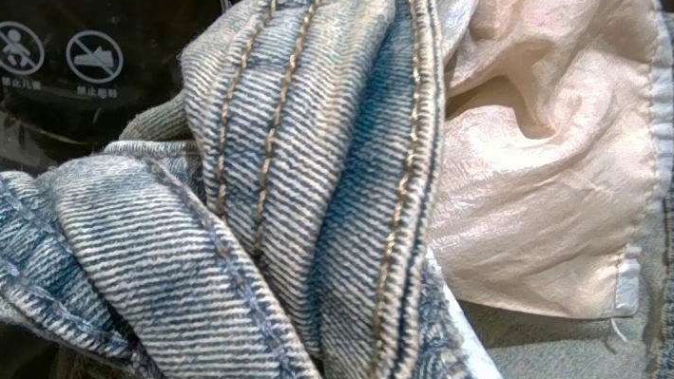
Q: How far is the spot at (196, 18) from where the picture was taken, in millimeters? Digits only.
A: 544
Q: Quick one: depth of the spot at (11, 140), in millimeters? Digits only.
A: 631
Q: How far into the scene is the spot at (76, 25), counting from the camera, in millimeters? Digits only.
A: 546
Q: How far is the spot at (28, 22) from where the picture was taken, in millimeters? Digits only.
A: 541
